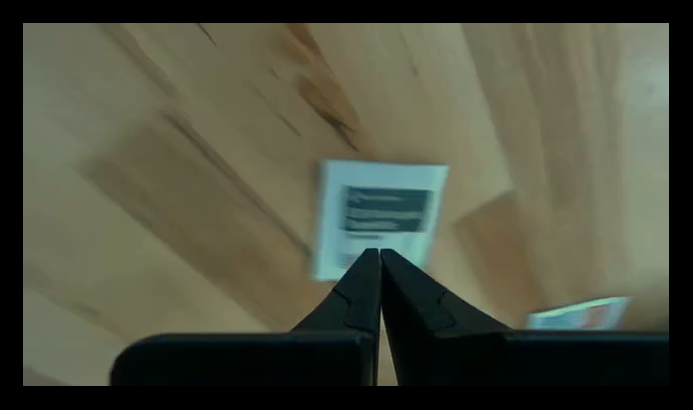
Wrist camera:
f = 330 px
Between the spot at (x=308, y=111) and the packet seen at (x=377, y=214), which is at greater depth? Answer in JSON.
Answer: {"result": "packet seen at (x=377, y=214)"}
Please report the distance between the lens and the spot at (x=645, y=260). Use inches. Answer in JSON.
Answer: {"result_in": 7.5}
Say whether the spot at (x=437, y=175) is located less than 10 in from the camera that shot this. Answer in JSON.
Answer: {"result": true}
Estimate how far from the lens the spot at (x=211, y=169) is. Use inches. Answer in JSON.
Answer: {"result_in": 4.6}
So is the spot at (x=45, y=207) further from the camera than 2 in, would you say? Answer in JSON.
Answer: {"result": true}
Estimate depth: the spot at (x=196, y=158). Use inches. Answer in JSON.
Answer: {"result_in": 4.5}
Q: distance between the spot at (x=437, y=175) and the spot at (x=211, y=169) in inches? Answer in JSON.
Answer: {"result_in": 3.5}
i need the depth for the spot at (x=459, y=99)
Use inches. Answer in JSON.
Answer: {"result_in": 4.8}
